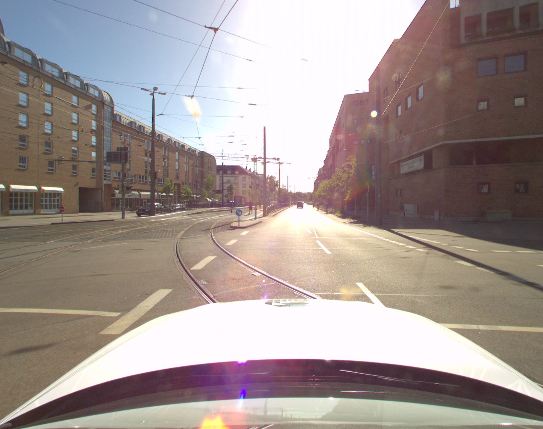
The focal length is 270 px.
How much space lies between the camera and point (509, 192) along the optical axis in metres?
19.6

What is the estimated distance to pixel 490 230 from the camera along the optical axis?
48.1 ft

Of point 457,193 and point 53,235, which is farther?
point 457,193

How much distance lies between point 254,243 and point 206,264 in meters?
3.84

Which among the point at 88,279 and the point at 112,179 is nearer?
the point at 88,279

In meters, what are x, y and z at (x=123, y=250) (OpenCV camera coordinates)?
(-4.90, 1.17, 9.19)

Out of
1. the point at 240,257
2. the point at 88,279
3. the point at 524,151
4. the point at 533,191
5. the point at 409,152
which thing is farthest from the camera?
the point at 409,152

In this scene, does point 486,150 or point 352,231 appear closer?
point 352,231

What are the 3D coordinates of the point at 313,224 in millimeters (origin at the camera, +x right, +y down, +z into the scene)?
(3362, 753, 21017)

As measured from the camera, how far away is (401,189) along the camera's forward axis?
97.6ft

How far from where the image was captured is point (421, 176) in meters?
25.0

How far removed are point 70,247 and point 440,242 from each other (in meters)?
14.7

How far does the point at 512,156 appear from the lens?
70.0 ft

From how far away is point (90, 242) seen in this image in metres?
11.8

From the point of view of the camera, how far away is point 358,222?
78.7 ft

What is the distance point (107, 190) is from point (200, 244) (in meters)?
50.5

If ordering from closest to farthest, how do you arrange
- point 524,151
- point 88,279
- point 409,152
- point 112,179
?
point 88,279
point 524,151
point 409,152
point 112,179

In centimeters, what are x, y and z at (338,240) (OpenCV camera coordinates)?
(294, 112, 1152)

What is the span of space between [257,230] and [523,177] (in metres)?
20.7

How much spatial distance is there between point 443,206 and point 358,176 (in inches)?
335

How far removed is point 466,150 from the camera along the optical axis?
2357 centimetres

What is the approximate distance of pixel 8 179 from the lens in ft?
113

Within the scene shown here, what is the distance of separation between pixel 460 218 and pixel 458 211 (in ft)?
1.99
